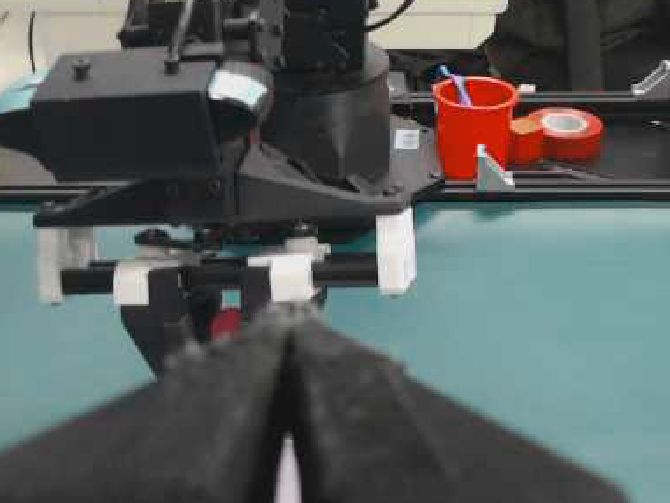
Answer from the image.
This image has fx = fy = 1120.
Camera-to-point at (x=503, y=229) range (inches)? Use a full sentence.
The range from the camera to the point at (x=503, y=229) is 31.2 inches.
Please estimate how far the point at (x=306, y=201) lies from the red cup at (x=472, y=125). Answer in inches. Use a full sentence.
The estimated distance from the red cup at (x=472, y=125) to the point at (x=306, y=201) is 17.4 inches.
The red cup at (x=472, y=125) is how far from the camera (inches)? Use a full sentence.
By my estimate, the red cup at (x=472, y=125) is 33.7 inches from the camera.
dist the point at (x=495, y=285) to the point at (x=104, y=76) (inches)? Use a full sentence.
Between the point at (x=495, y=285) and the point at (x=104, y=76), the distance is 15.6 inches.
